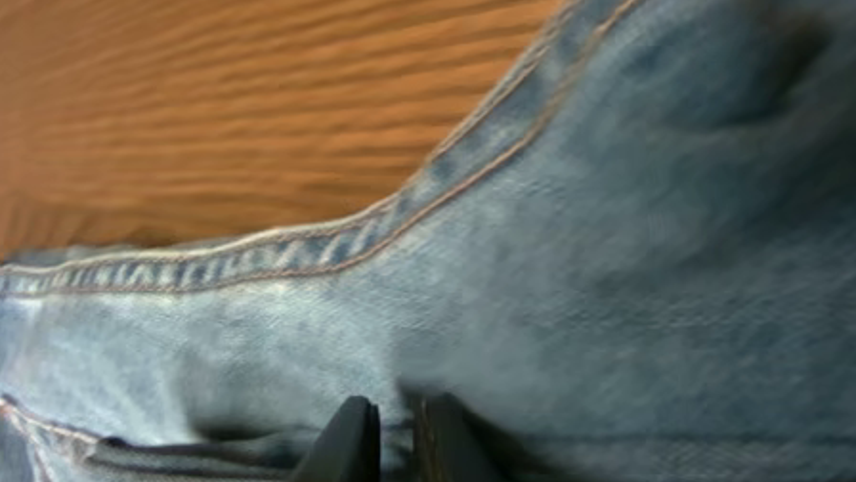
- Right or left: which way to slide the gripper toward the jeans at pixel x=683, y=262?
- The jeans at pixel x=683, y=262? right.
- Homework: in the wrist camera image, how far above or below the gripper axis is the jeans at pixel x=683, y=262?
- Approximately 33 mm up.
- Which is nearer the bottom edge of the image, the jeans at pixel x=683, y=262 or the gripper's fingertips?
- The gripper's fingertips are nearer the bottom of the image than the jeans at pixel x=683, y=262.
